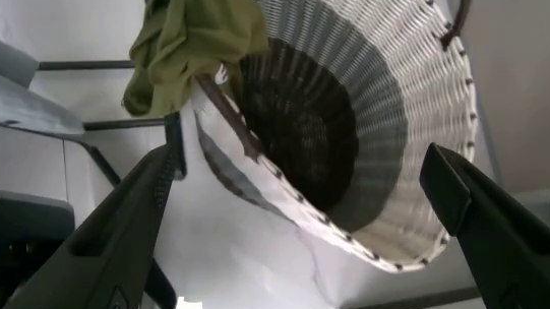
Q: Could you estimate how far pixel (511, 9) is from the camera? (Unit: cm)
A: 94.1 cm
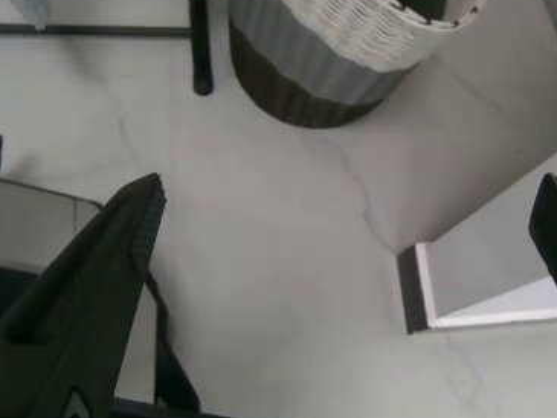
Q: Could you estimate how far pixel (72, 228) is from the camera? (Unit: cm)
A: 63.9 cm
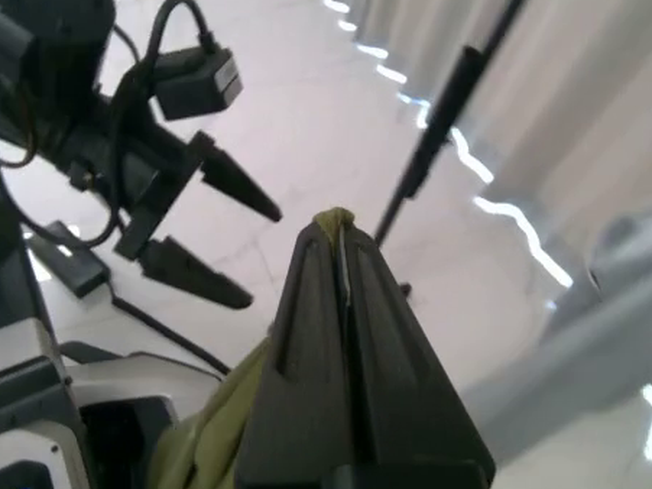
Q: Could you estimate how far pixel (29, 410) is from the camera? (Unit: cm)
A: 48.5 cm
